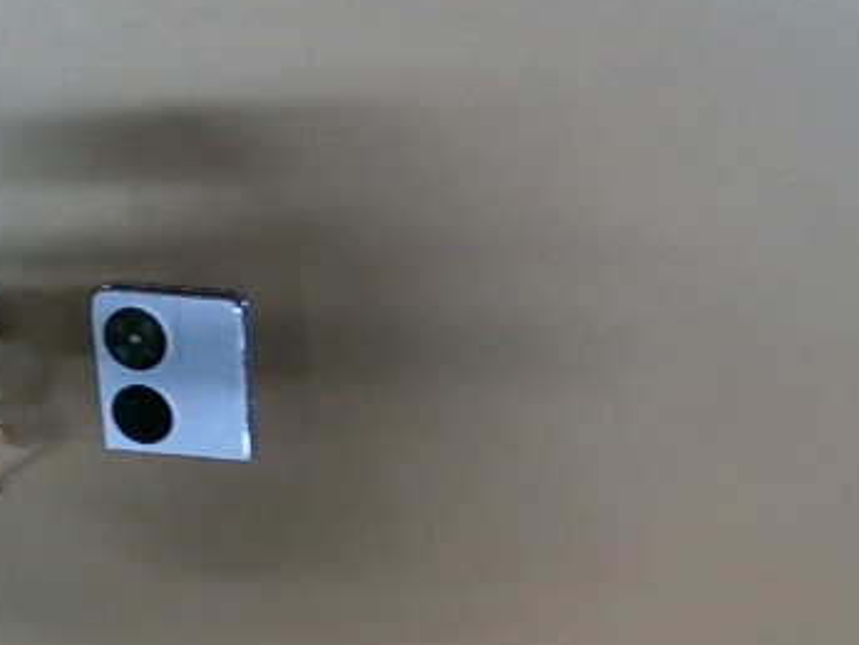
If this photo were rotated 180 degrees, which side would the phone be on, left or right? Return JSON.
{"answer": "right"}

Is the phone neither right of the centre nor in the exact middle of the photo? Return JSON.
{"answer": "yes"}

